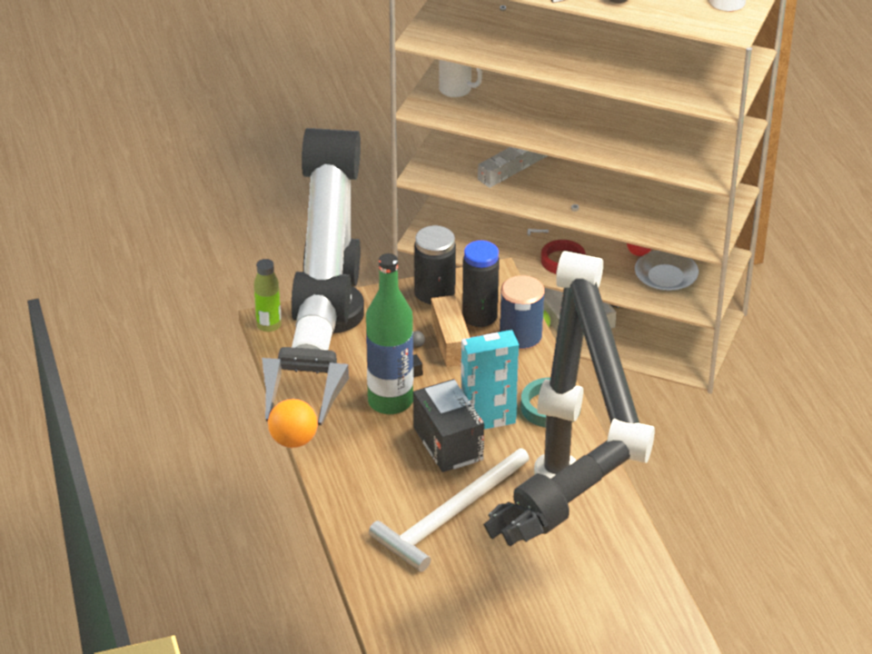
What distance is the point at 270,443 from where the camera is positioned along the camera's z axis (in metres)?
4.816

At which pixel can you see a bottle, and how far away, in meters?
(267, 297), 3.730 meters

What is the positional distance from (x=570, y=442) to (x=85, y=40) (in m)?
3.013

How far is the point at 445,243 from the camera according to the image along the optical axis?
3763 millimetres

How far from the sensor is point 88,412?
4.891 metres

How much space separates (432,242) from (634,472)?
3.846 feet

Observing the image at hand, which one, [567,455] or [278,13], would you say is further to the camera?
[278,13]

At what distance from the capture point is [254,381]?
497.2 centimetres

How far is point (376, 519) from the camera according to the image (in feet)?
11.282

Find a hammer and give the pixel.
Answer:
(443, 513)

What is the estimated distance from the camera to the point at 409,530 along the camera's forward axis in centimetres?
338.5

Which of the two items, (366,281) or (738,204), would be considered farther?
(366,281)

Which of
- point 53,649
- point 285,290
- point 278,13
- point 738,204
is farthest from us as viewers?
point 278,13

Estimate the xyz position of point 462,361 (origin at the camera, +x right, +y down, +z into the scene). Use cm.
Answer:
(4.3, 5.5, 352.2)

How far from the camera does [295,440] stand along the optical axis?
132.34 inches

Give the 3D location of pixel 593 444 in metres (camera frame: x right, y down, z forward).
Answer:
(0.258, 0.192, 3.569)

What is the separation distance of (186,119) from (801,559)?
2126 mm

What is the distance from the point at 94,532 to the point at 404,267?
2106 mm

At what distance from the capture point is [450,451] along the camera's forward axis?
3496mm
